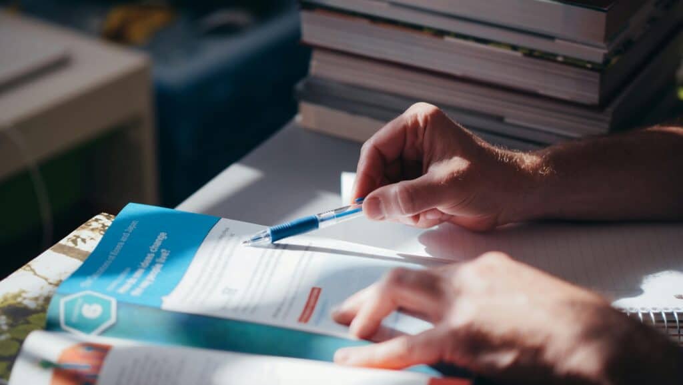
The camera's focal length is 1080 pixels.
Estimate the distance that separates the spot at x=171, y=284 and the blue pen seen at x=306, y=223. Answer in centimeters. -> 11 centimetres
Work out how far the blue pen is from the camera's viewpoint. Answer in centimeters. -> 73 centimetres
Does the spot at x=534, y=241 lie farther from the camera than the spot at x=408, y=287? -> yes
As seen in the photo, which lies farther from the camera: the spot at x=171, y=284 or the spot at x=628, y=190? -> the spot at x=628, y=190
